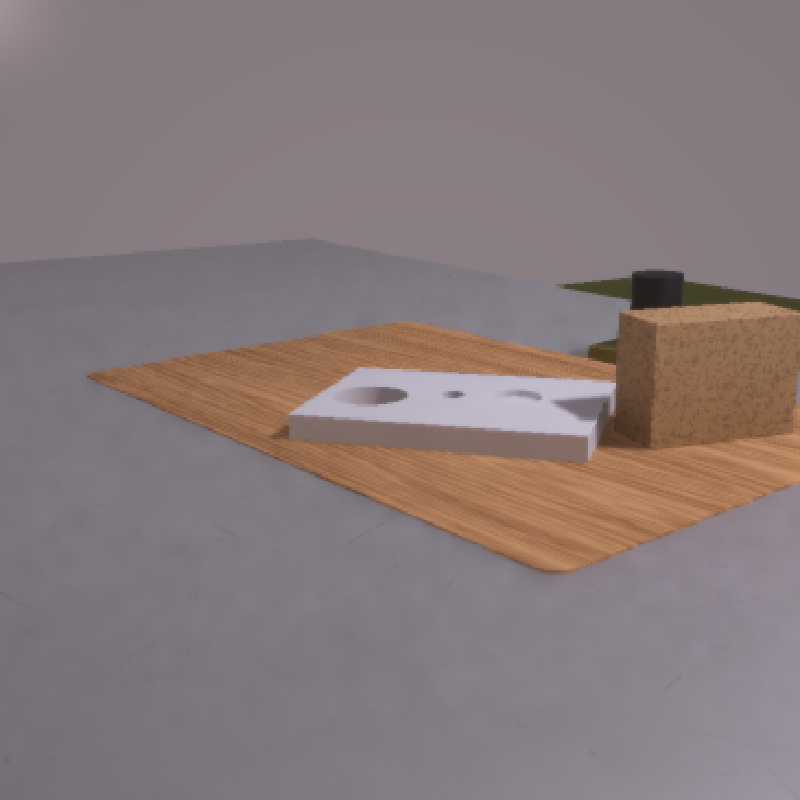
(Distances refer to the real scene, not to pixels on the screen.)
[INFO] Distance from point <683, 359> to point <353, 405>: 0.193 m
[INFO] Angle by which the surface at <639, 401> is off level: 90°
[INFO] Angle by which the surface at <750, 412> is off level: 90°
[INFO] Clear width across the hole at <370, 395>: 0.046 m
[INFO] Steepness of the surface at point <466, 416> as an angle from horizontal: 1°
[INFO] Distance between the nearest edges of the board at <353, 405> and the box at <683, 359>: 0.006 m
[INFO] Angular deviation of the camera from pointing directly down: 75°
